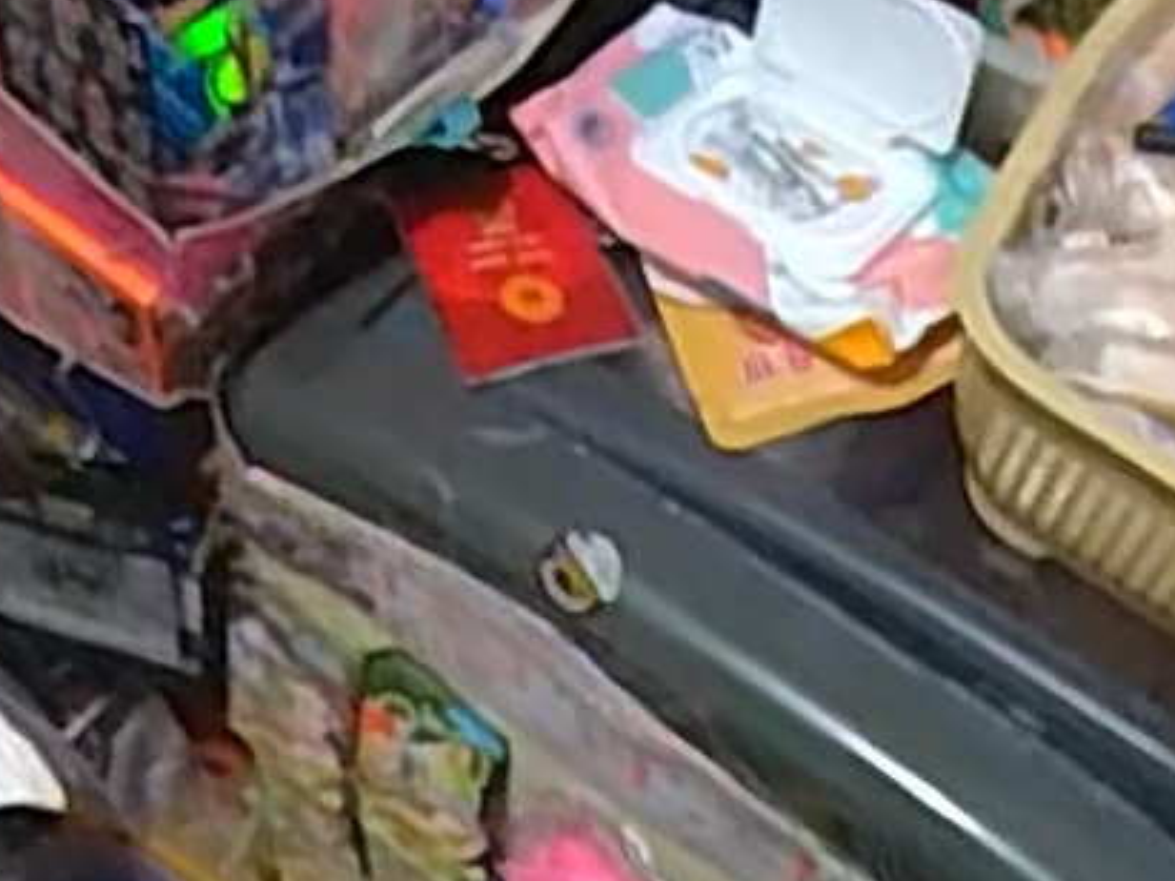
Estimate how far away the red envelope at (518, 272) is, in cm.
73.3
